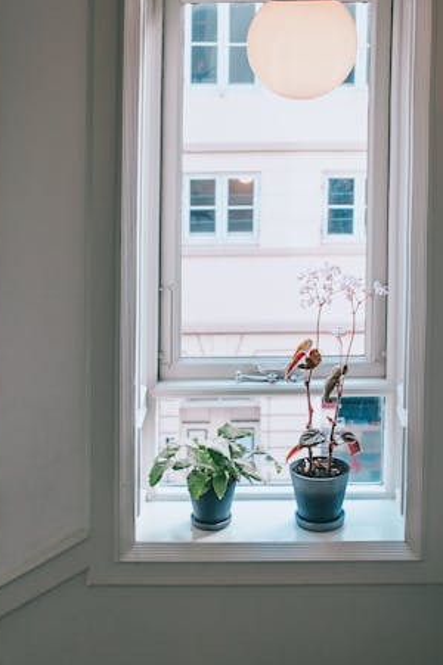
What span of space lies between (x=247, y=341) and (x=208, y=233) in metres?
0.36

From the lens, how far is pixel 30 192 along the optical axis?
3094 millimetres

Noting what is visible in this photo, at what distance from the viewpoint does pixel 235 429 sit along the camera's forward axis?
11.1ft

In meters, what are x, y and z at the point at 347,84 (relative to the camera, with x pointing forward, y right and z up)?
(3.39, 0.39, 0.76)

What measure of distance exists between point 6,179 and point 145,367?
70 centimetres

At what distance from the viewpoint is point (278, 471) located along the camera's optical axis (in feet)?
11.3

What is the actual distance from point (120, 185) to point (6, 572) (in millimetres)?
1133

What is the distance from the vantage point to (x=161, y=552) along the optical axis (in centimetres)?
318

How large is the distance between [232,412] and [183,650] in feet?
2.48

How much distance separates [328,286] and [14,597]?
129 cm

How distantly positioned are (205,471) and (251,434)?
24cm

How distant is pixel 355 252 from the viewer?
344 cm

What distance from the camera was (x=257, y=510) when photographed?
3.45m

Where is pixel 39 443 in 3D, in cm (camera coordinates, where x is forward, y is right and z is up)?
(314, -51, -31)

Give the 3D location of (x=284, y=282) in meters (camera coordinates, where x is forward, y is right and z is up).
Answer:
(3.45, 0.20, 0.16)

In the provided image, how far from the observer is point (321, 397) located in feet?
11.4

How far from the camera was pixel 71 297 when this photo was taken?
3126mm

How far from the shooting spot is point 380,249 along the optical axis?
3421mm
